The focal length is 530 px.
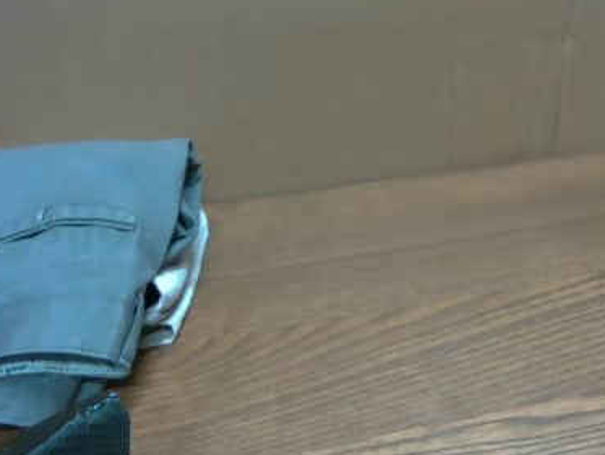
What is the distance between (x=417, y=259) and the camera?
467mm

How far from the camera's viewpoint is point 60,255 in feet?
1.193

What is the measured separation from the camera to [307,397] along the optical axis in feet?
1.107

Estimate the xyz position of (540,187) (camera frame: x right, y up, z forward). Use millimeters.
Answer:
(271, 46, 568)

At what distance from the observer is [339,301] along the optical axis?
42.5cm

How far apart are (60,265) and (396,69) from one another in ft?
1.286

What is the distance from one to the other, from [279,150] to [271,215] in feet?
0.259

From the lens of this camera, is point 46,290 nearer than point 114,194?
Yes

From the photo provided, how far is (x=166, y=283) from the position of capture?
0.399m

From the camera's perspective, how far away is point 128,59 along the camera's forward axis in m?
0.548

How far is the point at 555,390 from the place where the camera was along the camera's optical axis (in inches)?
12.19

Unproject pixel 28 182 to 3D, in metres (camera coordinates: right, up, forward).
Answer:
(-0.209, 0.034, 0.441)

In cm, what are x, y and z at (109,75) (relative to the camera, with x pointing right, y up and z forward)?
(-18.7, 14.9, 55.3)

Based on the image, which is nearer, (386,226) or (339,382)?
(339,382)

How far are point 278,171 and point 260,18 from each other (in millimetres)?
165

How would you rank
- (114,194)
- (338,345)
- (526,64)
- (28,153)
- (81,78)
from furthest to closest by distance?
(526,64)
(81,78)
(28,153)
(114,194)
(338,345)

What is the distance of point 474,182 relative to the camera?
23.50 inches

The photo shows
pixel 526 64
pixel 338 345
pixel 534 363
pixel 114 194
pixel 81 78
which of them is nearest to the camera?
pixel 534 363

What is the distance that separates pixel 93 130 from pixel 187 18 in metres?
0.151

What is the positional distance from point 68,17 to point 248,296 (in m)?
0.314

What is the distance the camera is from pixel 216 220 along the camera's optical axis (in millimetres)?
584

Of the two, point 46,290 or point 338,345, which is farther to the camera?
point 338,345

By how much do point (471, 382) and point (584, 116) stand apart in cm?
46.4
